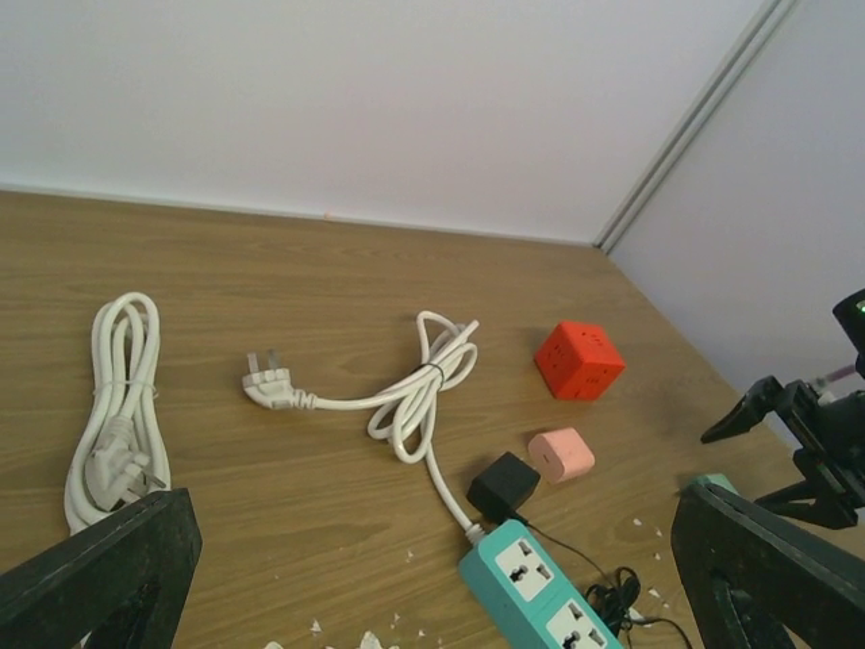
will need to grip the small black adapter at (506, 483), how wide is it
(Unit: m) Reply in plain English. To grasp the small black adapter at (506, 483), the gripper must open about 0.04 metres.
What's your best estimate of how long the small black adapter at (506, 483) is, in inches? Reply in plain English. The real-world length of the small black adapter at (506, 483) comes to approximately 2 inches.
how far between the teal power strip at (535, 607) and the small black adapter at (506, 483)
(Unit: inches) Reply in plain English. The distance of the teal power strip at (535, 607) from the small black adapter at (506, 483) is about 4 inches.
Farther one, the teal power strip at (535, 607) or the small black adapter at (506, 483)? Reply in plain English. In this photo, of the teal power strip at (535, 607) and the small black adapter at (506, 483), the more distant one is the small black adapter.
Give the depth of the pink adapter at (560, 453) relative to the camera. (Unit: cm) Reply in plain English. The distance from the camera to the pink adapter at (560, 453) is 46 centimetres.
